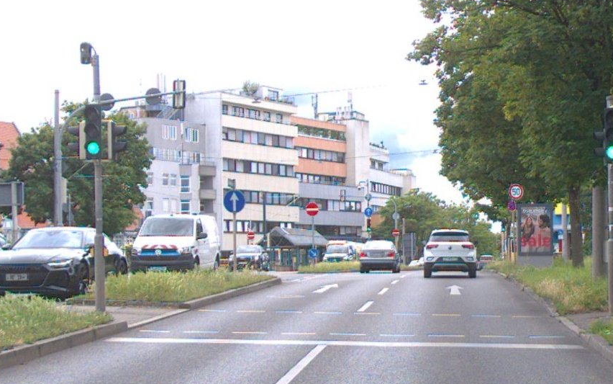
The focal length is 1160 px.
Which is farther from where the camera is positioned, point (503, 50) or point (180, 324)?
point (503, 50)

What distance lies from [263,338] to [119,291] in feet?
21.2

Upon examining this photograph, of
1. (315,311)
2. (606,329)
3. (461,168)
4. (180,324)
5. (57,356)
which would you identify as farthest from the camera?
(461,168)

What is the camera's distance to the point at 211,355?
1366 centimetres

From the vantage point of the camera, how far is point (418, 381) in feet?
36.5

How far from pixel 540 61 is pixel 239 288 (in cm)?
813

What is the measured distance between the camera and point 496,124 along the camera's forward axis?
33257mm

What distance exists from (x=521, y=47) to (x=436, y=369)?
1050 centimetres

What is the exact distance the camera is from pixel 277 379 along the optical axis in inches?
447

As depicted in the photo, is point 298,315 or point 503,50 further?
point 503,50

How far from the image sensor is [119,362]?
1304cm

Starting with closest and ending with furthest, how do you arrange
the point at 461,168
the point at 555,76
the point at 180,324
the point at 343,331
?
1. the point at 343,331
2. the point at 180,324
3. the point at 555,76
4. the point at 461,168

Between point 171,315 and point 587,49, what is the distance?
1040cm

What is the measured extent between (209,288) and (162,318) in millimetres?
5363

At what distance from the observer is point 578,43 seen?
73.1 feet

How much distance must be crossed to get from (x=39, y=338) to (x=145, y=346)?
147 centimetres

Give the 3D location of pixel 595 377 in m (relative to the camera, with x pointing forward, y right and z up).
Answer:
(11.22, 2.85, -1.74)

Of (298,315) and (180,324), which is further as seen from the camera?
(298,315)

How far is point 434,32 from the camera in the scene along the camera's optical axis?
77.4 feet

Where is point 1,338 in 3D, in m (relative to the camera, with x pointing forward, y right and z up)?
(12.91, -3.26, -1.51)

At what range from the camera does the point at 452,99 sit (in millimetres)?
36302

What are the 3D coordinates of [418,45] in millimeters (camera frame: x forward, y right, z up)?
(23731, 2296, 2869)

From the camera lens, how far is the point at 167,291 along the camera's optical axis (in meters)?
21.7
